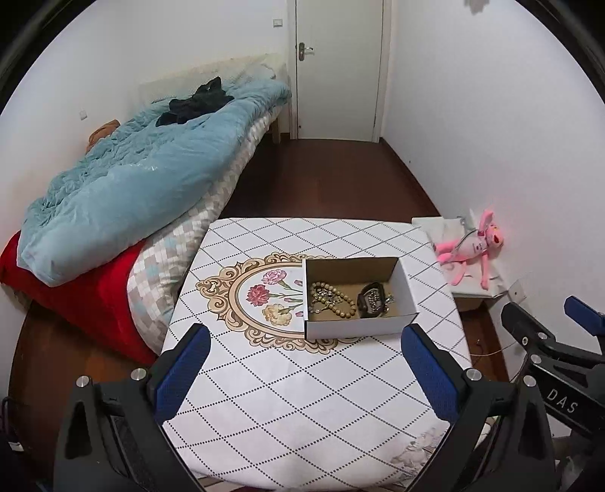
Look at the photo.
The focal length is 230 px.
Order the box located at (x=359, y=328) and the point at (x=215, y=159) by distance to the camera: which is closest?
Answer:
The box located at (x=359, y=328)
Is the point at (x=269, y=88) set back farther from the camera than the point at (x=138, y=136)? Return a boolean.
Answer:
True
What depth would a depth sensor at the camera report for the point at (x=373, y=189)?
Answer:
153.4 centimeters
